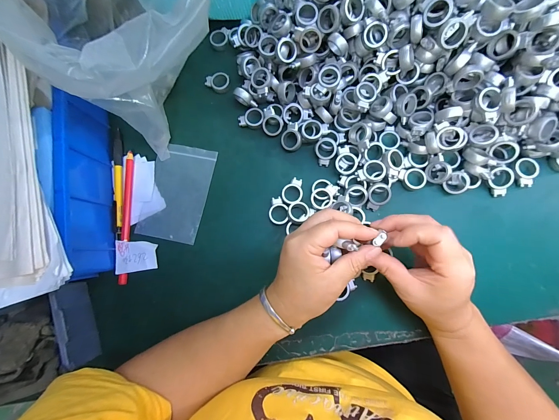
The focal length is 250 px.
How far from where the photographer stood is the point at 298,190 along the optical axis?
30.6 cm

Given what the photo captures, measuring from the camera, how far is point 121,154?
326 mm

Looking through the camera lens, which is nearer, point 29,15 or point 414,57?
point 29,15

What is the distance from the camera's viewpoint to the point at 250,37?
0.33 metres

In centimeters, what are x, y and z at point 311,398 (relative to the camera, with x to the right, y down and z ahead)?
(2.8, 16.5, 21.6)

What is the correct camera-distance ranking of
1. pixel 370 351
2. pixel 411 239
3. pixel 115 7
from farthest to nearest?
1. pixel 370 351
2. pixel 115 7
3. pixel 411 239

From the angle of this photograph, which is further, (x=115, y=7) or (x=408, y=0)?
(x=115, y=7)

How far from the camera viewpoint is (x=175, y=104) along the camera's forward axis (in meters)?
0.34

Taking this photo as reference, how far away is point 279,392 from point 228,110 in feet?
1.06

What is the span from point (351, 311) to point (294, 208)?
136 millimetres

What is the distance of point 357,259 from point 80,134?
1.062ft

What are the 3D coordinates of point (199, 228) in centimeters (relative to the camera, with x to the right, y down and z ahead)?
(-10.1, 2.3, 31.1)

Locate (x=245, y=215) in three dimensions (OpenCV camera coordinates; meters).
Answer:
(-0.043, 0.006, 0.313)

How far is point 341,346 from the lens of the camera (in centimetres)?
28.0

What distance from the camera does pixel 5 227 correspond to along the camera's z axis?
211mm

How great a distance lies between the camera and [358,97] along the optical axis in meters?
0.29

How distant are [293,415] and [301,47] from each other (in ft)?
1.21

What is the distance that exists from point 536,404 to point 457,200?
0.20m

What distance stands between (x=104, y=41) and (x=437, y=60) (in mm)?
332

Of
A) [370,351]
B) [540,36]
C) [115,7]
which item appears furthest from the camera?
[370,351]

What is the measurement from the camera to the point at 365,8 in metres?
0.27

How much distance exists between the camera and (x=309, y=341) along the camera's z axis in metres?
0.28
